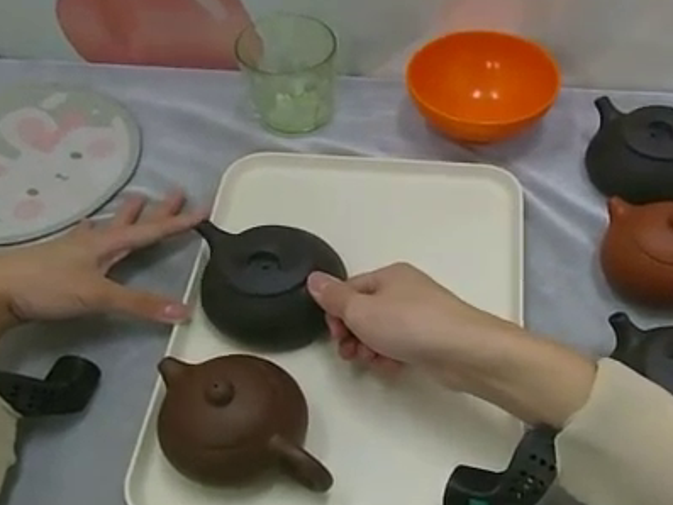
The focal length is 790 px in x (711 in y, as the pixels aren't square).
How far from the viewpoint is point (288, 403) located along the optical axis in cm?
43.2

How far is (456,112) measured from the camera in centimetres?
58.0

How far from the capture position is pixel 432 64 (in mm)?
585

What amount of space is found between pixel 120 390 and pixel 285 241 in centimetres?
13.8

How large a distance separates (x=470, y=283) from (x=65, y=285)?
0.802ft

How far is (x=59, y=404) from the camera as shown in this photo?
1.567 ft

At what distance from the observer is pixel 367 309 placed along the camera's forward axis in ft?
1.354

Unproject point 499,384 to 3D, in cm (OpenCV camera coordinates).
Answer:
(7.8, 7.0, 36.8)

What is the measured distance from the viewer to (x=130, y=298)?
0.493 metres

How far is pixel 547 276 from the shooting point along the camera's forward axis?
513 millimetres

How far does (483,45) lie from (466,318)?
30.0 cm

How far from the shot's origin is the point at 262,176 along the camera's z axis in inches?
22.83

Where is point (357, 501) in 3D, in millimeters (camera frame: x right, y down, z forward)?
(12, 151, 428)

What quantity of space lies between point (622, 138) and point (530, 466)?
29.3 centimetres

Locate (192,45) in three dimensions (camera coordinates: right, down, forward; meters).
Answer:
(-0.115, -0.186, 0.657)

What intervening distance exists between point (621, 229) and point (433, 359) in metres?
0.180

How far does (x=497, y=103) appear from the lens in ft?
1.930

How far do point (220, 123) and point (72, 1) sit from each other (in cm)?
15.6
